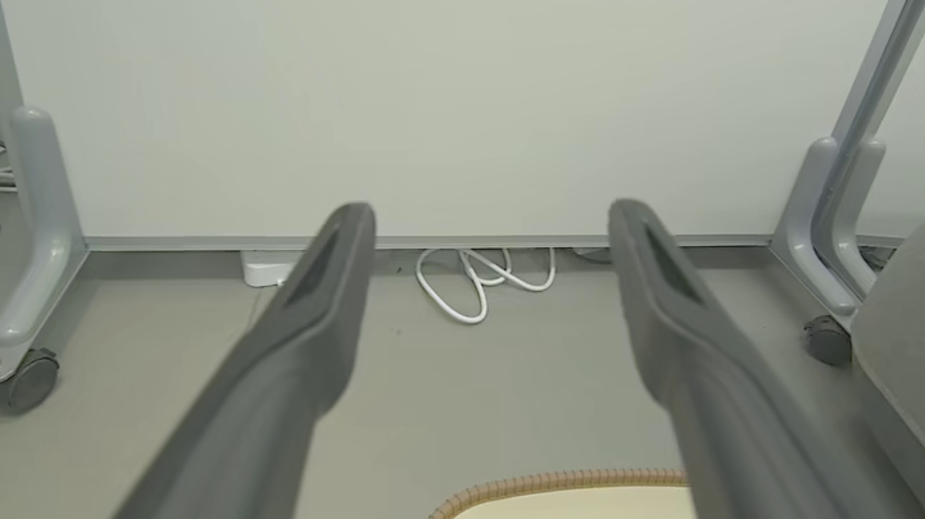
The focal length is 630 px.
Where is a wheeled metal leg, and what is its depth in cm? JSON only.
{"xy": [13, 368], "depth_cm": 57.4}
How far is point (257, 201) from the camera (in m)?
0.737
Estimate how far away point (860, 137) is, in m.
0.854
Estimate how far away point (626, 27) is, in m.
0.707
